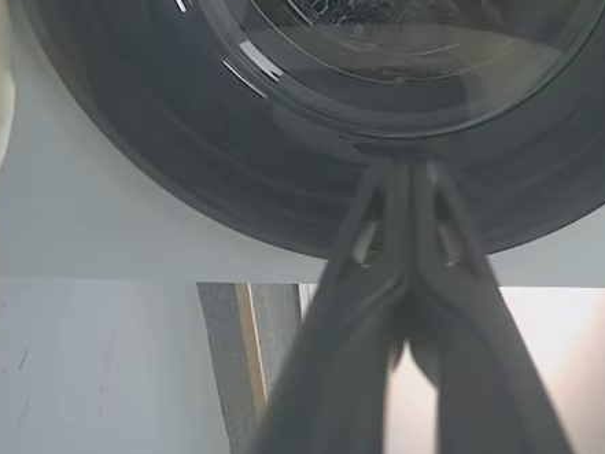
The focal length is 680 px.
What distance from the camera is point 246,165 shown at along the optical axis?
1.671ft

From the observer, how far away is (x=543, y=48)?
1.490 feet

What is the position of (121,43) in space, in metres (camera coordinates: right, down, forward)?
(-0.124, -0.127, 0.475)

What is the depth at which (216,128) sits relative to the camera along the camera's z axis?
502 mm

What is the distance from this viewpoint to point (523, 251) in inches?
21.10

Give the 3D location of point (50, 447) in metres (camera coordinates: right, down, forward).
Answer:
(-0.336, 0.292, 1.048)

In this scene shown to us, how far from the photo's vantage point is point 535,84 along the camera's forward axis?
465 millimetres

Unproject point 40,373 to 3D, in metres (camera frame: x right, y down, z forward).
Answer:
(-0.340, 0.186, 1.006)

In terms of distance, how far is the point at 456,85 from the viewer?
48.2cm

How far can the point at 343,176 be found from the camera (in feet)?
1.63

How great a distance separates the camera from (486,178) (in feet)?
1.57

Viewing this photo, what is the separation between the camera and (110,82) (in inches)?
19.08

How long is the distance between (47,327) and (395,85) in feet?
2.28
